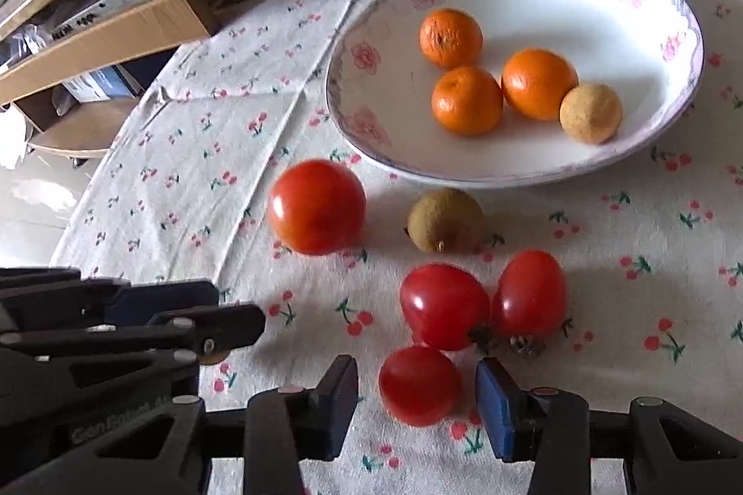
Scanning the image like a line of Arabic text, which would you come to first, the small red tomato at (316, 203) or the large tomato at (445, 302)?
The large tomato.

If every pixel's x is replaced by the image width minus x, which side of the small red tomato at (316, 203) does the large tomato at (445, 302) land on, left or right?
Left.

